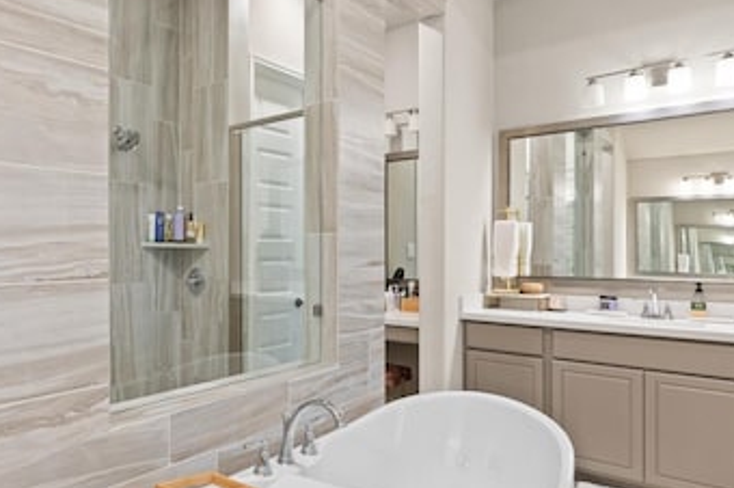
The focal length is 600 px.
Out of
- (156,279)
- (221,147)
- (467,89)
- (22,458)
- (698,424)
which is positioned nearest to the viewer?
(22,458)

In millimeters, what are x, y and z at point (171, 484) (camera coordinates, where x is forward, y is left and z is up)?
(1423, 486, -596)

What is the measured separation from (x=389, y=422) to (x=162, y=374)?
0.87 meters

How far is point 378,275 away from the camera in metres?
2.58

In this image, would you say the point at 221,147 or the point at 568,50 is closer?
the point at 221,147

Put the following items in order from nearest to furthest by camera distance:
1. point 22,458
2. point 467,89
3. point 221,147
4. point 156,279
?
point 22,458
point 156,279
point 221,147
point 467,89

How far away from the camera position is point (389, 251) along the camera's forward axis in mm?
3905

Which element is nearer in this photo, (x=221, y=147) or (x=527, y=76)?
(x=221, y=147)

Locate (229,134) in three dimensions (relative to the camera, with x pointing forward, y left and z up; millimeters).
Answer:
(2150, 507, 396)

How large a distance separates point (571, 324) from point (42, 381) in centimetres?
262

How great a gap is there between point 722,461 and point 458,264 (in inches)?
56.3

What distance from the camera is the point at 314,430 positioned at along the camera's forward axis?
2.00 m

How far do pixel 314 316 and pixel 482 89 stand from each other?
210 centimetres

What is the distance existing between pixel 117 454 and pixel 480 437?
135 centimetres

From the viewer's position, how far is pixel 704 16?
3.45 meters

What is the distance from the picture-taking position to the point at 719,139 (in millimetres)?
3417

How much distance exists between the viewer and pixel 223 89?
2144mm

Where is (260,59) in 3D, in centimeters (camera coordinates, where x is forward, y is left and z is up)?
(227, 42, 70)

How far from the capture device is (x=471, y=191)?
3634mm

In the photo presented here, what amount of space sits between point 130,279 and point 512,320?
2.26 meters

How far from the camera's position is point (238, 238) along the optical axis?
7.13ft

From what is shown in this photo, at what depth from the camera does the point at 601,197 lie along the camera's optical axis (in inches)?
144

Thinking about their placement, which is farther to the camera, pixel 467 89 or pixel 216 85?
pixel 467 89
